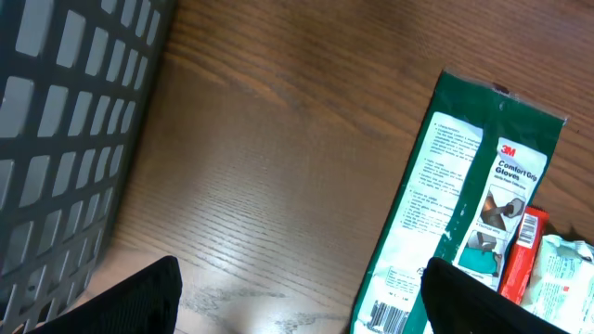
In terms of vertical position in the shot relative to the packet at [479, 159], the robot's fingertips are further down.
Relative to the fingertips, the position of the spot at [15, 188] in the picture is higher.
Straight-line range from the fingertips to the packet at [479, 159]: 265 mm.
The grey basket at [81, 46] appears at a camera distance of 152 mm.
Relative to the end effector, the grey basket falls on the left.
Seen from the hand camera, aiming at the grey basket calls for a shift up.
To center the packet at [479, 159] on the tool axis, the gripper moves 174 mm right and 48 mm down.
